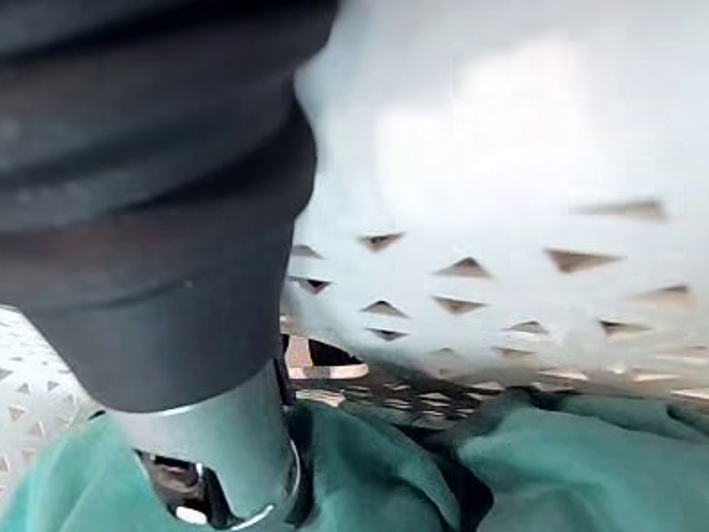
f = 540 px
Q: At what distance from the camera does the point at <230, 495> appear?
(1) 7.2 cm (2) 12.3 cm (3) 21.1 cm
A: 1
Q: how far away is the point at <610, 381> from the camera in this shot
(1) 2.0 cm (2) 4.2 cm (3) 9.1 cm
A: 3
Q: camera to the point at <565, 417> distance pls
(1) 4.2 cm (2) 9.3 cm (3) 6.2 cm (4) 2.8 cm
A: 2
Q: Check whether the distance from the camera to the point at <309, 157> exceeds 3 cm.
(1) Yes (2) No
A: 1
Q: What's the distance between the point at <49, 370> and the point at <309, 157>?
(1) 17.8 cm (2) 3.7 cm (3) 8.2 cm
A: 1
